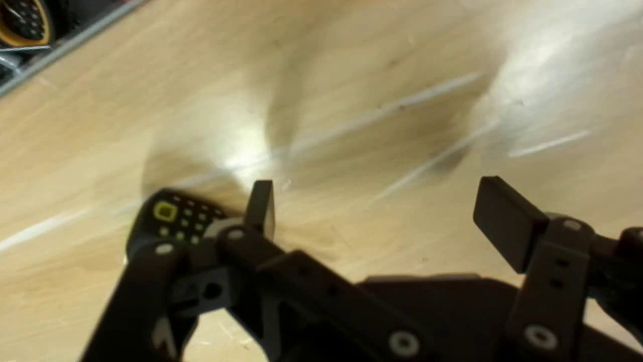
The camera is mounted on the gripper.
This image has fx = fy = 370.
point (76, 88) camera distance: 13.6 centimetres
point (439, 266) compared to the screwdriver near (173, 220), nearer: the screwdriver near (173, 220)
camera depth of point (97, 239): 19.8 centimetres
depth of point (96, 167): 16.2 centimetres
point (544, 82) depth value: 14.5 centimetres
